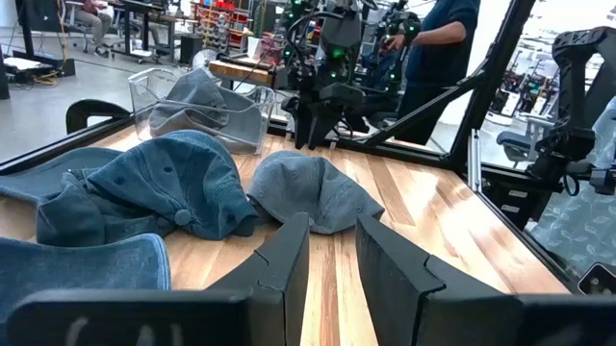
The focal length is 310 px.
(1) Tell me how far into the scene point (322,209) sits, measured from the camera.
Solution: roughly 42.4 centimeters
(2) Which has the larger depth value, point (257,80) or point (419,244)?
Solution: point (257,80)
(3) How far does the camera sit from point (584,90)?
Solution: roughly 63.3 centimeters
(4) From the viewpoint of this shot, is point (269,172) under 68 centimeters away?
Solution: yes
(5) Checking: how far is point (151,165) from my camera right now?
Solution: roughly 35.4 centimeters
